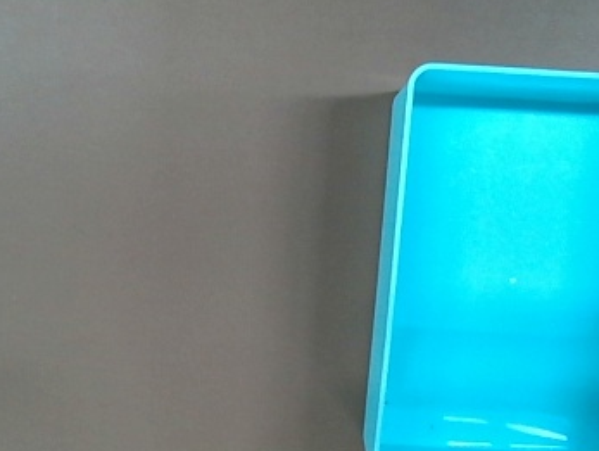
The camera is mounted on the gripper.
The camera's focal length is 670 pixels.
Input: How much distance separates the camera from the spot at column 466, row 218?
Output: Relative to the camera, the spot at column 466, row 218 sits at a depth of 51.3cm.
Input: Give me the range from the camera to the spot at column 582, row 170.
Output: The spot at column 582, row 170 is at a depth of 50.6cm.
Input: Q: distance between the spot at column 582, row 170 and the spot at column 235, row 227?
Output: Straight-line distance, the spot at column 582, row 170 to the spot at column 235, row 227: 25.9cm.
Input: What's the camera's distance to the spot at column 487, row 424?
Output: In camera coordinates, the spot at column 487, row 424 has a depth of 53.4cm.
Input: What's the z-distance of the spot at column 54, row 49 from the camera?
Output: From the lens, the spot at column 54, row 49 is about 45.8cm away.
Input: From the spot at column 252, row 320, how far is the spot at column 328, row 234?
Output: In the real scene, the spot at column 252, row 320 and the spot at column 328, row 234 are separated by 8.6cm, point to point.
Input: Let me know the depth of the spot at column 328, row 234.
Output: The estimated depth of the spot at column 328, row 234 from the camera is 49.1cm.
